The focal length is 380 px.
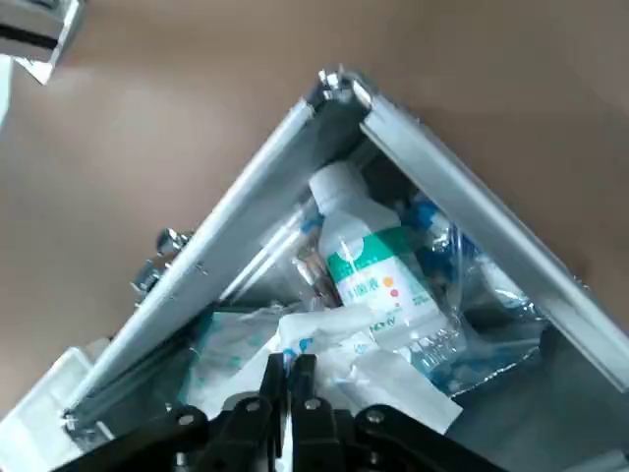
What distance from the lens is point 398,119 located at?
4.67 inches

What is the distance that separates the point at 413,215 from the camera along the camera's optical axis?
205mm

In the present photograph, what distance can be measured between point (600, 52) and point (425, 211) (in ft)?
0.389

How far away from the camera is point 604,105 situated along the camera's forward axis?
0.196 meters

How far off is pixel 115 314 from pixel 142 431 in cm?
30.0

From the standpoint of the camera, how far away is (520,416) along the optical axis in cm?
16.7

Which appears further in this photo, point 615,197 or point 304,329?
point 615,197

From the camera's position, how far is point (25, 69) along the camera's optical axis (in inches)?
13.06

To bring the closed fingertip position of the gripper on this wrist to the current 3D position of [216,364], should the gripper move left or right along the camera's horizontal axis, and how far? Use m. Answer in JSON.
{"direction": "left", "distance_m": 0.059}

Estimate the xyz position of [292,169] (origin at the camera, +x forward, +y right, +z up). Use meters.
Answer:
(0.165, -0.010, 0.029)

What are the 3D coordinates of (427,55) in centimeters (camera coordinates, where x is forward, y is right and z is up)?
(22.0, 6.5, 10.6)

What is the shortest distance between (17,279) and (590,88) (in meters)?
0.521

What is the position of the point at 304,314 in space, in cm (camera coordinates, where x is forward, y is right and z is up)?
(16.0, -0.5, -3.2)

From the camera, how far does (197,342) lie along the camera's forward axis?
0.277m

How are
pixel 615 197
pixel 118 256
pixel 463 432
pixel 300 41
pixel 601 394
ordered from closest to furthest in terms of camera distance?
pixel 601 394 < pixel 463 432 < pixel 615 197 < pixel 300 41 < pixel 118 256

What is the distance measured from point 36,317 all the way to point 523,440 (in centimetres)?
45.8

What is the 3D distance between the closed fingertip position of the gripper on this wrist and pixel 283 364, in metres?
0.021

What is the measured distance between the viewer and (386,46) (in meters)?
0.227

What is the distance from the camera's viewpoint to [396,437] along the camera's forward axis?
93mm

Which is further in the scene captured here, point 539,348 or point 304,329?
point 539,348

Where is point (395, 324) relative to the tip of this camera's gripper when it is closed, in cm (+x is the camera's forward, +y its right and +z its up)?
(2.0, 4.5, 1.5)

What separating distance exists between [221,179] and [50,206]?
0.646 ft

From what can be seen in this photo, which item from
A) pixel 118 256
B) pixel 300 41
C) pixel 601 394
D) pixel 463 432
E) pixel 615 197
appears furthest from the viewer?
pixel 118 256

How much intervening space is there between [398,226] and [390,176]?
0.055m

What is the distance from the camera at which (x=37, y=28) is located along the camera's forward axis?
0.283m

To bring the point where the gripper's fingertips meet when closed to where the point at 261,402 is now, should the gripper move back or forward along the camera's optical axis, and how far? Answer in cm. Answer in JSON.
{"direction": "back", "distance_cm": 4.6}
